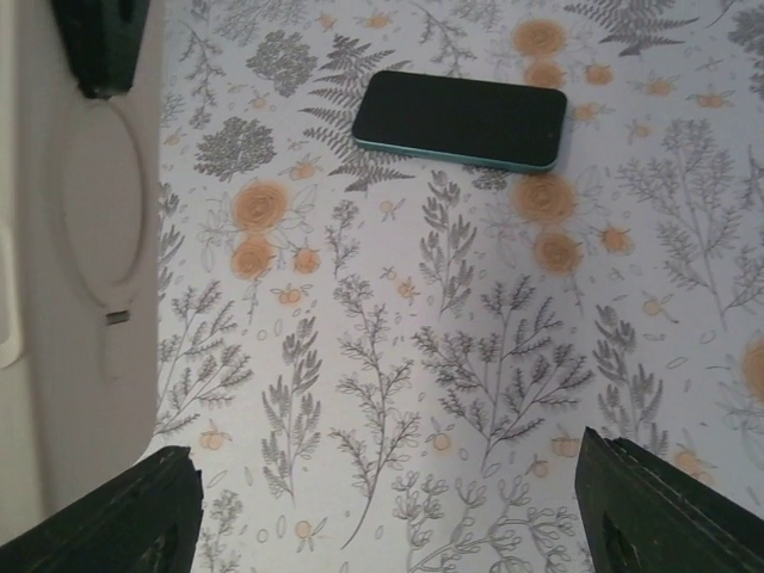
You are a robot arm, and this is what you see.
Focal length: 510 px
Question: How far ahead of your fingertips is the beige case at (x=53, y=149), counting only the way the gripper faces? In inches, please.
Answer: 1.0 inches

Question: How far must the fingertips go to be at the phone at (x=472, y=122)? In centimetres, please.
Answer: 31.4 centimetres

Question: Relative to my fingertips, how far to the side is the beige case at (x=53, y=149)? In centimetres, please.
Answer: left: 6.6 centimetres

